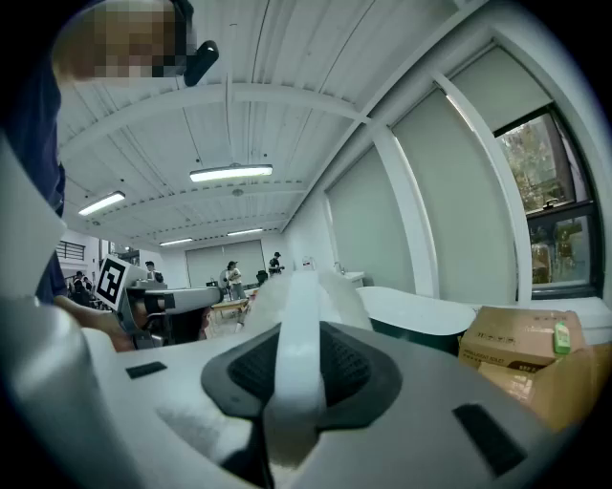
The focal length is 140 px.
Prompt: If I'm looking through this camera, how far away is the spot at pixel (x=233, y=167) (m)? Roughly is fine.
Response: 1.67 m

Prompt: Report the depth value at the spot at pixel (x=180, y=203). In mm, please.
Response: 2177 mm

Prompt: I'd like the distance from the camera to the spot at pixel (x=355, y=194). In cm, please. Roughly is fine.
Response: 219 cm

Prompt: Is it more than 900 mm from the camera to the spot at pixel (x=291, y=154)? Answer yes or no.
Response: Yes

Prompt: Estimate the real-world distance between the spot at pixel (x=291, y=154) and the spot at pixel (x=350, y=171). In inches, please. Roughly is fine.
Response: 40 in

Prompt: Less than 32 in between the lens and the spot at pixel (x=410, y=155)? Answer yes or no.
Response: No

